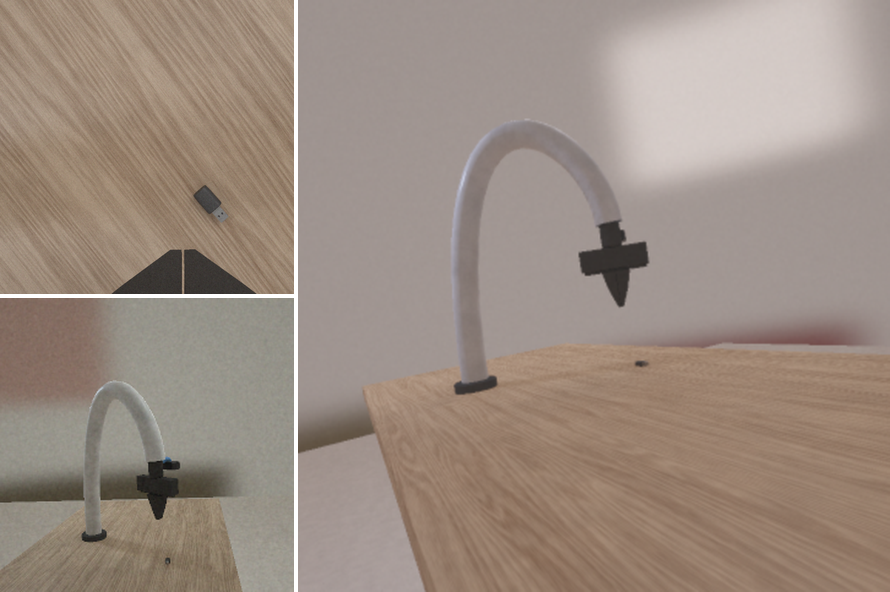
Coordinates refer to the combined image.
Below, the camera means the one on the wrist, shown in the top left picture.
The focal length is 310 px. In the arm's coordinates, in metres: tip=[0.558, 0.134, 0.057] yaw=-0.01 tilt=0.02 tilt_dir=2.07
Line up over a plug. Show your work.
Plug: pixel (210, 202)
Going straight down, the gripper lands at: (183, 204)
Offset right in the image: about 0.022 m
Offset up in the image: about 0.004 m
Image right, in the arm's axes = (cos(yaw), sin(yaw)) = (cos(-0.01), sin(-0.01)) = (1.000, -0.010)
Image up, in the arm's axes = (-sin(yaw), cos(yaw)) = (0.010, 1.000)
Move = offset right * image right + offset up * image up = 0.022 * (1.000, -0.010) + 0.004 * (0.010, 1.000) = (0.022, 0.004) m
New position = tip + move = (0.558, 0.134) + (0.022, 0.004) = (0.580, 0.138) m
Length of the move = sqrt(0.022^2 + 0.004^2) = 0.022 m
Lined up to begin with (within 0.02 m)? 0.022 >= 0.02, so no
